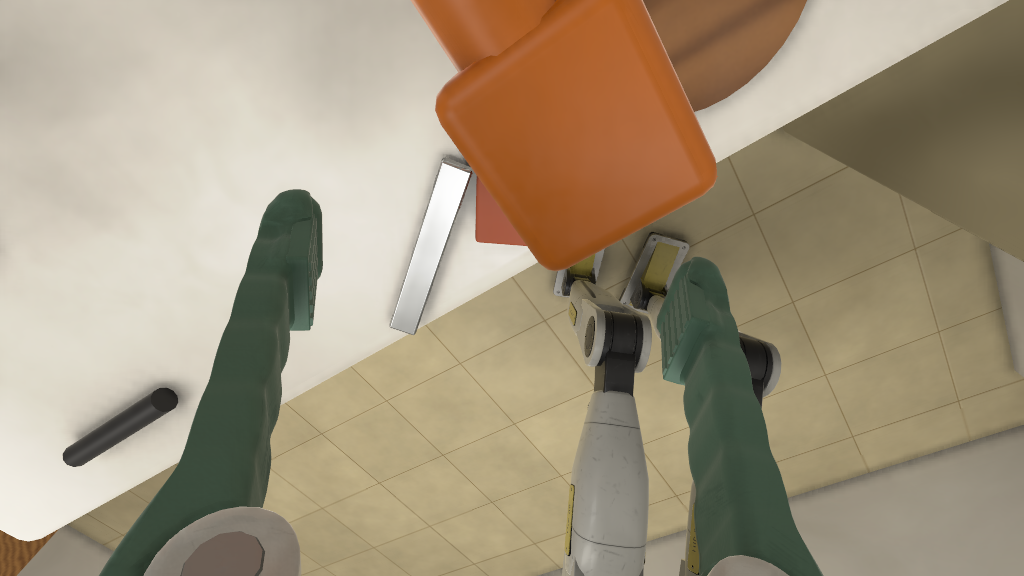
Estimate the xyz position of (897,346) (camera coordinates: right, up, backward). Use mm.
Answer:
(1084, -165, -1355)

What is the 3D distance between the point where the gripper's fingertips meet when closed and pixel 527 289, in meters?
1.145

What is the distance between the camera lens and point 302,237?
5.51 inches

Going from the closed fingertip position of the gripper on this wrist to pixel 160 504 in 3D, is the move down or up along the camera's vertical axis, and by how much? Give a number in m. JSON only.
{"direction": "down", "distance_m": 0.040}

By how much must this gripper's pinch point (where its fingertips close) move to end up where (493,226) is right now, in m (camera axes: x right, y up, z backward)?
(-0.004, 0.018, -0.037)

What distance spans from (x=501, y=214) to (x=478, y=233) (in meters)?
0.014

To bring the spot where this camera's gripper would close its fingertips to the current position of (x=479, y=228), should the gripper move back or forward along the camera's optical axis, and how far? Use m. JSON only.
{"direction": "forward", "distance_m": 0.038}

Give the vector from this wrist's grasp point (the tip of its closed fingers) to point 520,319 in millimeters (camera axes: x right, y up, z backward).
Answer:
(28, -99, -1196)

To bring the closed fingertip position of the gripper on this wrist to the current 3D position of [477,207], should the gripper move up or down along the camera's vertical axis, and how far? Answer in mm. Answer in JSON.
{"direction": "up", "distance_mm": 26}

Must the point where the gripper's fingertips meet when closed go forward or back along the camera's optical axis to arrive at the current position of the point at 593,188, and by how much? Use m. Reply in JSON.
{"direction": "back", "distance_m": 0.104}

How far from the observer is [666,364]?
156 millimetres

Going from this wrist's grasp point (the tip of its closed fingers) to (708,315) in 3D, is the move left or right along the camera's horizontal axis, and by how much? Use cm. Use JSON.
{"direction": "right", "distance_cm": 6.3}

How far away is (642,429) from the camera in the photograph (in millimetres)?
1571

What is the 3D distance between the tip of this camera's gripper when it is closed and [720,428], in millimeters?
94

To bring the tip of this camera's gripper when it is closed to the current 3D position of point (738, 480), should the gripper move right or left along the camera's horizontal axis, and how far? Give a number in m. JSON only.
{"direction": "right", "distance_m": 0.049}

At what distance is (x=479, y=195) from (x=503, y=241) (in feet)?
0.078

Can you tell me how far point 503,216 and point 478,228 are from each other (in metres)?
0.013

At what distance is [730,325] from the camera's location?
5.75 inches

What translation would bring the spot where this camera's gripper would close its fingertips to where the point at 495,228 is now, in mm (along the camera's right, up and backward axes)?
(-3, 17, -38)

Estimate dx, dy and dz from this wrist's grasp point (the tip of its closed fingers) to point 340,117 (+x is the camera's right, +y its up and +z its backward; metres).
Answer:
(-0.072, 0.066, -0.036)
